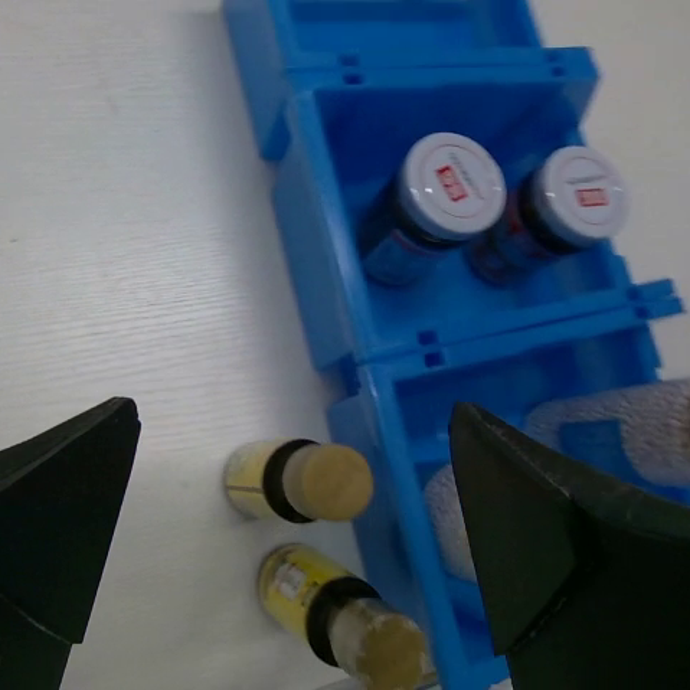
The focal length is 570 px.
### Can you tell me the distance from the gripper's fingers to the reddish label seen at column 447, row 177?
The distance separating the reddish label seen at column 447, row 177 from the fingertips is 0.213 m.

